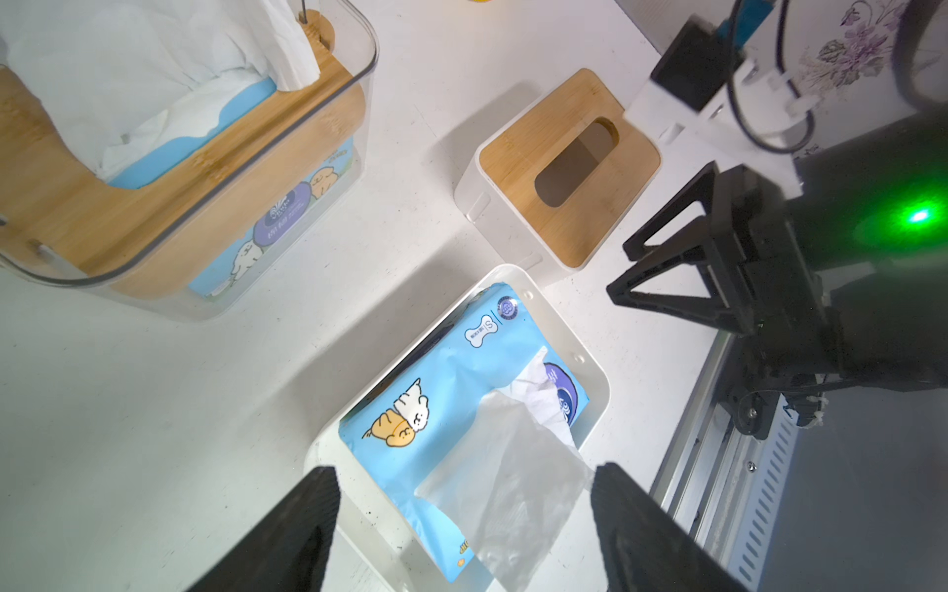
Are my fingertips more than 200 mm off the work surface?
no

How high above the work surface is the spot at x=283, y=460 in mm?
0

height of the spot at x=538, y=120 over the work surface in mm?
57

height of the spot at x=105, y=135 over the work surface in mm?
80

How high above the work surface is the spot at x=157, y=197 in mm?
73

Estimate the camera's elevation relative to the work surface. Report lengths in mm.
262

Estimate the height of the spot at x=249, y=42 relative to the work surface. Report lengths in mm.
83

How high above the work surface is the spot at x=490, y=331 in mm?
68

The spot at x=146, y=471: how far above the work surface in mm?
0

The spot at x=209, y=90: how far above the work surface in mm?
68

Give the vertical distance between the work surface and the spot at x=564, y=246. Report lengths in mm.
55

